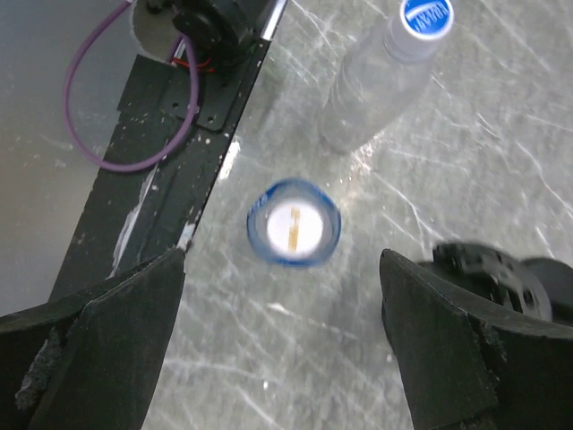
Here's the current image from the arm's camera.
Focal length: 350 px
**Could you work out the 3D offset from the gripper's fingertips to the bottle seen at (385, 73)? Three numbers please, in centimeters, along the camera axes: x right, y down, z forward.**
(6.4, -10.7, 7.4)

